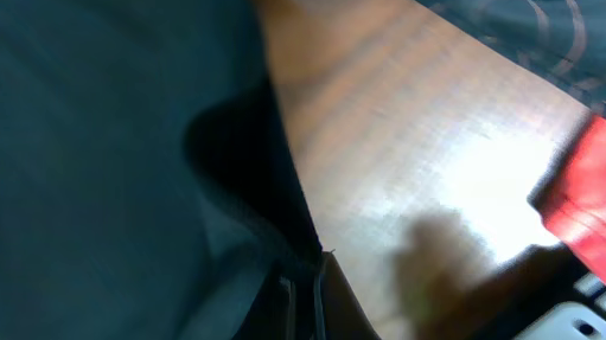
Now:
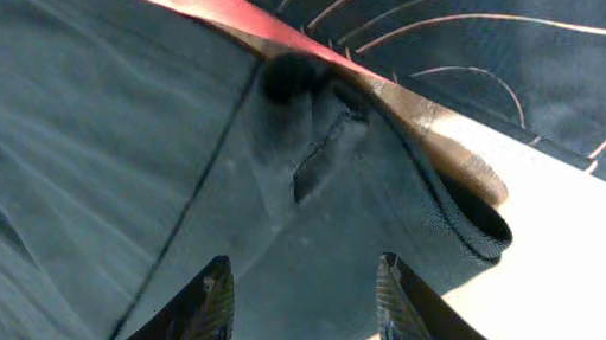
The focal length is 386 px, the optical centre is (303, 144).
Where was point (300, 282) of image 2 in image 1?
[191, 97]
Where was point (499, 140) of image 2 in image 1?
out of view
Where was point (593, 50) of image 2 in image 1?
out of view
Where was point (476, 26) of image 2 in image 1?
out of view
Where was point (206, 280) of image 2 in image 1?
on the gripper
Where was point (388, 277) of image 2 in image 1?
on the gripper
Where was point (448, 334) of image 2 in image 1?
on the gripper
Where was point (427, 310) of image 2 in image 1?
on the gripper
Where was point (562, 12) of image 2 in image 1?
out of view
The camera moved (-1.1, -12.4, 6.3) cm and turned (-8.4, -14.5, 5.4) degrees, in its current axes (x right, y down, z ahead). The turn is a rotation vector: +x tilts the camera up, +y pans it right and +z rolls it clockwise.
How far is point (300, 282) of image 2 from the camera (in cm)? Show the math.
Same point in image 1: (191, 97)
Lens distortion: small
Corrected for the turn = (191, 97) rotated by (8.4, 14.5, -5.4) degrees = (284, 47)
Shift in y = 47 - 282 = -235 px
Pixels from centre = 47 - 144 = -97 px
Depth = (focal length * move down - pixels from centre * move ahead) / shift = (386 * (-12.4) - (-97) * 6.3) / (-235) = (-4786.4 - (-611.1)) / (-235) = -4175.3 / (-235) = 17.8 cm
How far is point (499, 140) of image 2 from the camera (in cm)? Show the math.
Same point in image 1: out of view, so can't triangulate
Estimated depth ≈ 11.3 cm
